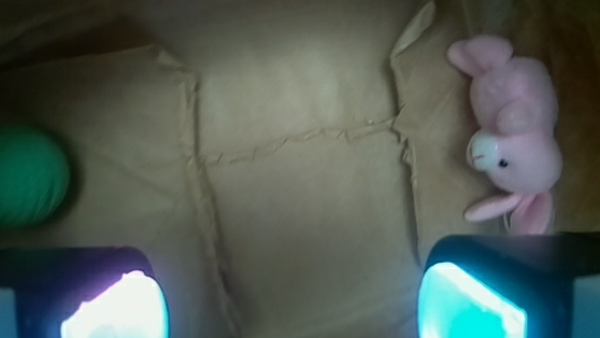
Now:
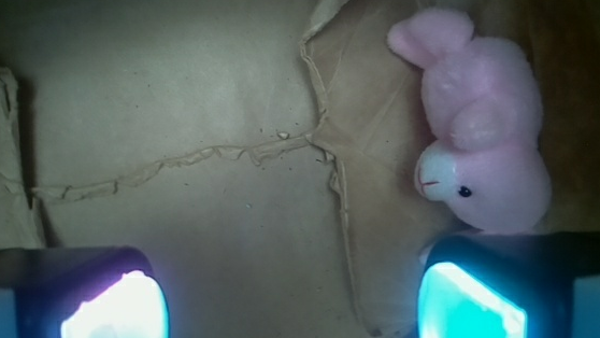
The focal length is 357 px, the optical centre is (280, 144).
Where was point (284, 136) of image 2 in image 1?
[370, 122]
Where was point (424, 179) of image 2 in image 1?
[474, 154]
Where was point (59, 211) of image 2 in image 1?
[214, 171]
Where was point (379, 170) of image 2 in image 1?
[437, 149]
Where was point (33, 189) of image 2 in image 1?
[199, 155]
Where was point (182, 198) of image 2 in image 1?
[299, 164]
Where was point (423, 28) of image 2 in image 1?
[476, 48]
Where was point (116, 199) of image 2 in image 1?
[254, 163]
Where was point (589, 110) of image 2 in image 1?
[590, 109]
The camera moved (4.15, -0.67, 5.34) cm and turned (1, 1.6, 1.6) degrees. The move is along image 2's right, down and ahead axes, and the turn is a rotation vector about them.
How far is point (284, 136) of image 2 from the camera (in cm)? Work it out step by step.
Match in image 1: (370, 122)
Lens distortion: small
Without the rotation = (370, 122) rotated by (-1, -1.6, -1.6) degrees = (359, 126)
Parallax in x = 359 - 284 = 75 px
Pixels from centre = 359 - 280 = 79 px
Depth = (focal length * move right - pixels from centre * move ahead) / parallax = (357 * 4.15 - 79 * 5.34) / 75 = (1481.55 - 421.86) / 75 = 1059.69 / 75 = 14.1 cm
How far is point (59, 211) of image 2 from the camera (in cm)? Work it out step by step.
Match in image 1: (214, 171)
Lens distortion: too large to triangulate
Depth by eye: about 12.3 cm
